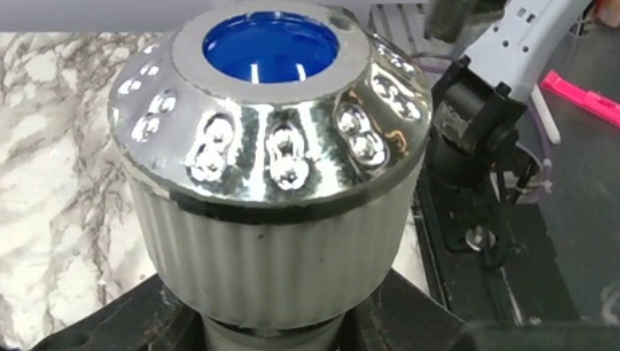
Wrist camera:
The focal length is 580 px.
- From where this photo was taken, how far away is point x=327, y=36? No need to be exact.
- Roughly 3 in from the viewpoint.
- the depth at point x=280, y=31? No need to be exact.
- It's roughly 3 in from the lens.
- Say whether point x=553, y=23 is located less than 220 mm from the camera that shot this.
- Nope.
